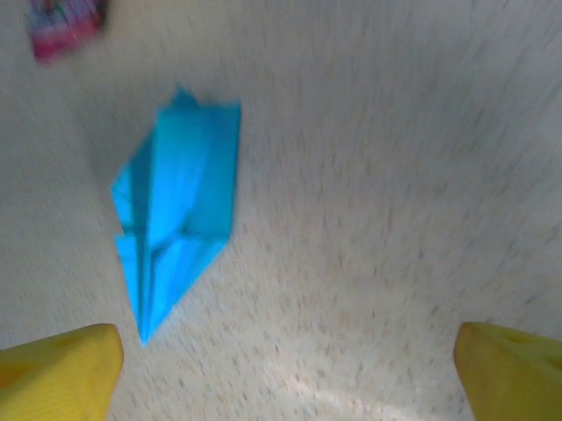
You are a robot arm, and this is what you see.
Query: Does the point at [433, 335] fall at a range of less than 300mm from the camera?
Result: Yes.
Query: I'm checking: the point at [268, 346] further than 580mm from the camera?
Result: No.
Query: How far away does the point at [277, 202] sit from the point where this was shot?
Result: It's 243mm away.
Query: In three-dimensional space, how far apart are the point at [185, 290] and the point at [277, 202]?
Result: It comes to 104mm.
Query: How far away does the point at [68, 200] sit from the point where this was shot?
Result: The depth is 371mm.
